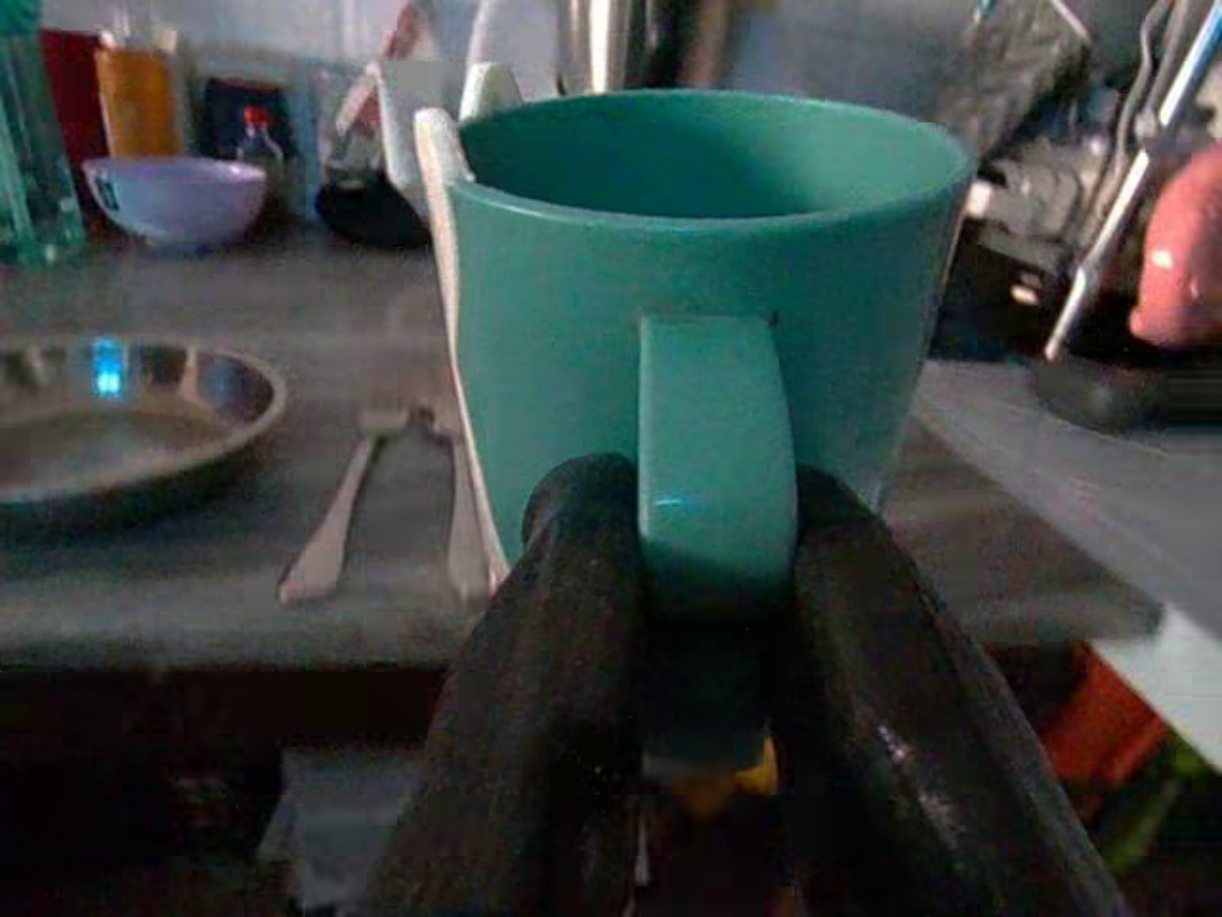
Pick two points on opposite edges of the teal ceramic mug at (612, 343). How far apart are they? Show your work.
Physical size ~ 6.8 cm
Opposite edges: (448, 326), (915, 375)
Size in the image = sqrt((915 - 448)**2 + (375 - 326)**2) = 470 px
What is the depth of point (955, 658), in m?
0.061
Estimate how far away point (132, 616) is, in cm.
24.2
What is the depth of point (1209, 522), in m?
0.340
